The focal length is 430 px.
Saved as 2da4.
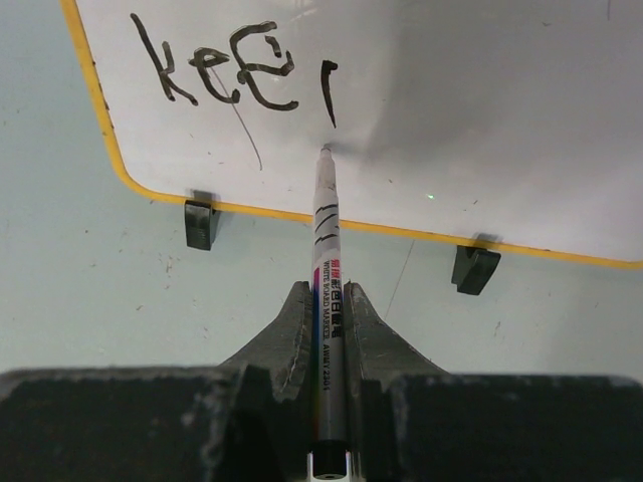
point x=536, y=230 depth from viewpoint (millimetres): 215
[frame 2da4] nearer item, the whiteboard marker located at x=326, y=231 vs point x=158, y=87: whiteboard marker located at x=326, y=231
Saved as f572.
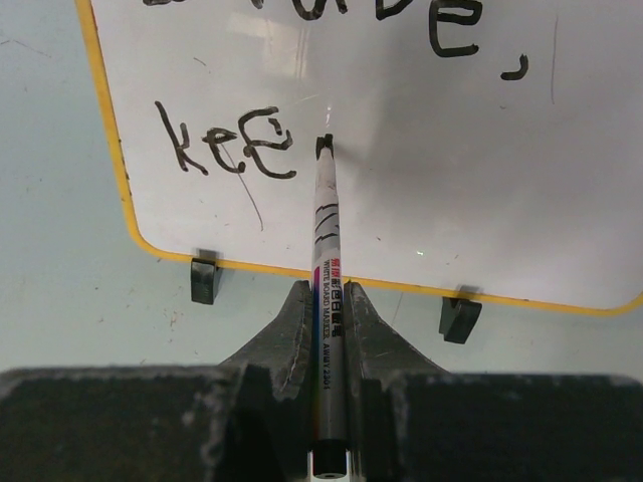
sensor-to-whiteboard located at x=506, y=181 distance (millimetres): 191
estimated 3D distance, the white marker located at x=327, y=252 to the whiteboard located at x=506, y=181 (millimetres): 105
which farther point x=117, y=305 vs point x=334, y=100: point x=117, y=305
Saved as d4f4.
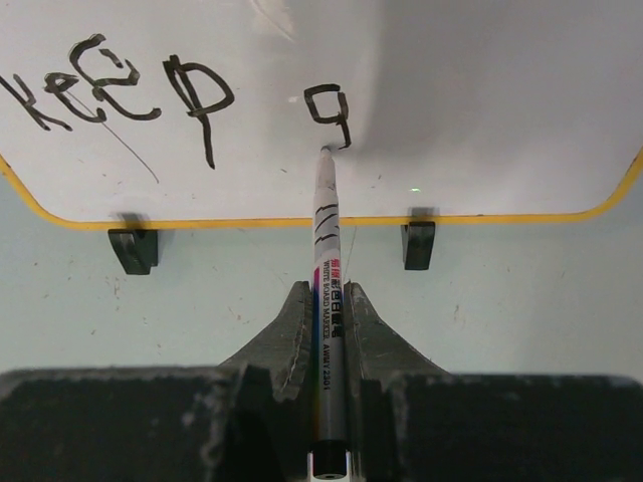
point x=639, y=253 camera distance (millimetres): 233
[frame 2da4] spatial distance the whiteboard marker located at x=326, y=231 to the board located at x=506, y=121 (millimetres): 89
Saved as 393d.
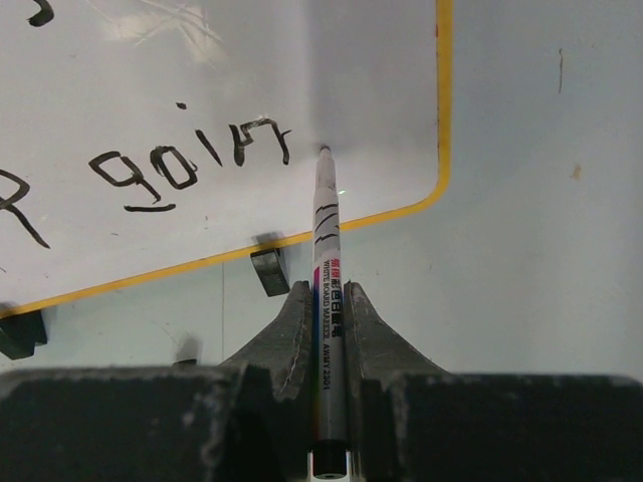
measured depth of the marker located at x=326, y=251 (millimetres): 141
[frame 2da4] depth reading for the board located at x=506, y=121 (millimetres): 170
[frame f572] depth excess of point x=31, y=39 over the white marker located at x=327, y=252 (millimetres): 148
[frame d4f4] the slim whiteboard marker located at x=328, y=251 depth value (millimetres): 131
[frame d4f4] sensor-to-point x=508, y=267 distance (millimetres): 237
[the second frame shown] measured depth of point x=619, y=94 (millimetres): 160
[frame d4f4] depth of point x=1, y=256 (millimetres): 257
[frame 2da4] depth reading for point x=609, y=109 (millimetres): 162
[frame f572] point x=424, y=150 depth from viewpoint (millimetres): 184
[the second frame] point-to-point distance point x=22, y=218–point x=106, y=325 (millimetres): 84
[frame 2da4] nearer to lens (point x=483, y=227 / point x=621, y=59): point x=621, y=59
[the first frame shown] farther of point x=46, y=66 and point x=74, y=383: point x=46, y=66
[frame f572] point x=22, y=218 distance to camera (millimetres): 267
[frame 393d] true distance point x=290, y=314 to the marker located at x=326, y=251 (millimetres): 37
